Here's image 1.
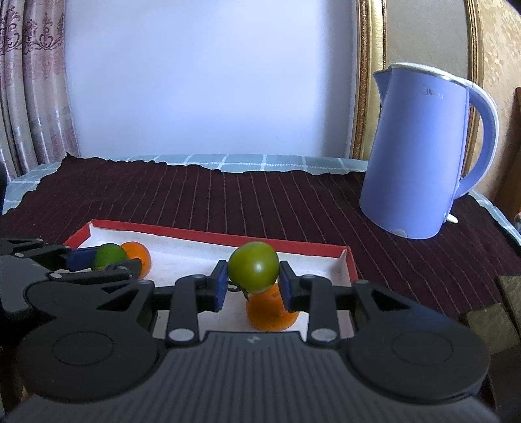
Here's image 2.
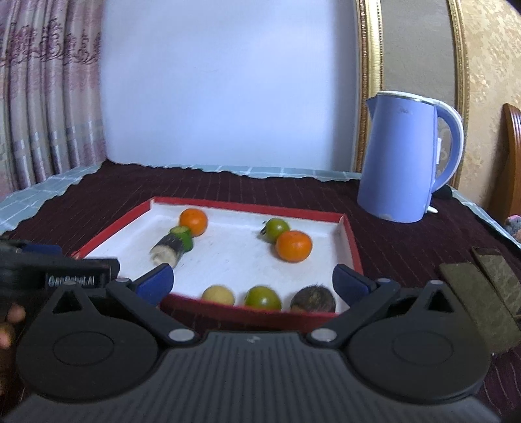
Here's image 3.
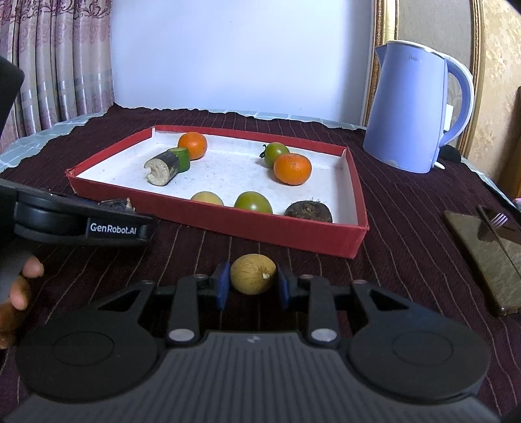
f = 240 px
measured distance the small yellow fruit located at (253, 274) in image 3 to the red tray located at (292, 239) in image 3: 6.9 cm
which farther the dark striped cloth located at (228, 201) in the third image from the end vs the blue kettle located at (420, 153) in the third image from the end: The dark striped cloth
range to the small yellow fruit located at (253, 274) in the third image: 12.8 cm
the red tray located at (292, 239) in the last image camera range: 18.9 cm
